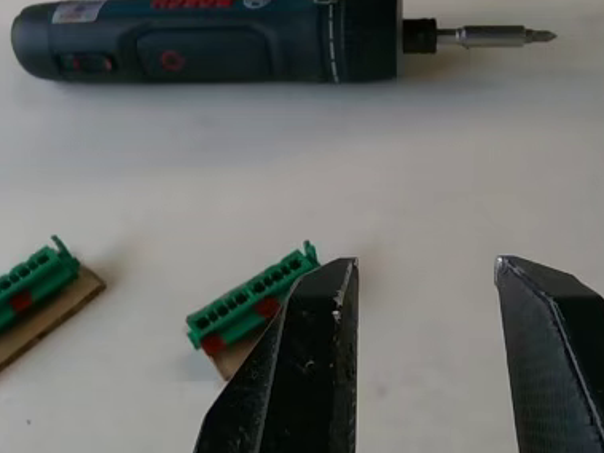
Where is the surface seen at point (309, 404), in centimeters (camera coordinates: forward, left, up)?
(6.4, -0.1, -1.8)

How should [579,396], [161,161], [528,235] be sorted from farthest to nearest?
[161,161]
[528,235]
[579,396]

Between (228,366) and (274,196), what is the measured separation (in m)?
0.074

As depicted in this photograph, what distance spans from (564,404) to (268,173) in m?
0.202

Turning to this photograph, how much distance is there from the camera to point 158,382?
0.690 ft

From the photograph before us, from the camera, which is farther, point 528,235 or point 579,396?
point 528,235

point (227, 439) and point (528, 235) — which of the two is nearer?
point (227, 439)

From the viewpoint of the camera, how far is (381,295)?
0.219 m

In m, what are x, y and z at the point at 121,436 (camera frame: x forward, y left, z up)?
(0.201, 0.056, -0.065)

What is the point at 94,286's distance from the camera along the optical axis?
9.11 inches

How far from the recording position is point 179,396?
8.13 inches

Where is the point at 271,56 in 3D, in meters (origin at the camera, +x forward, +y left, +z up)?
(0.263, 0.012, 0.071)

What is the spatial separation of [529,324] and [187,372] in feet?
0.496

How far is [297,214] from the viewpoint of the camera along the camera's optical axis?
24.6 cm

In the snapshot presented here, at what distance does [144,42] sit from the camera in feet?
0.886

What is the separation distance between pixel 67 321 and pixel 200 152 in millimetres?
87

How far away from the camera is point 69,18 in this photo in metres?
0.281

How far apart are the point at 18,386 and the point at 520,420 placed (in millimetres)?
181

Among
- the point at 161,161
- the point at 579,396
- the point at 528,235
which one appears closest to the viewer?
the point at 579,396

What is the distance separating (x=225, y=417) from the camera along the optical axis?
6.8cm

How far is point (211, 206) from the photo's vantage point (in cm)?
25.3

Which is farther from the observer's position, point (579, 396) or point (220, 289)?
point (220, 289)
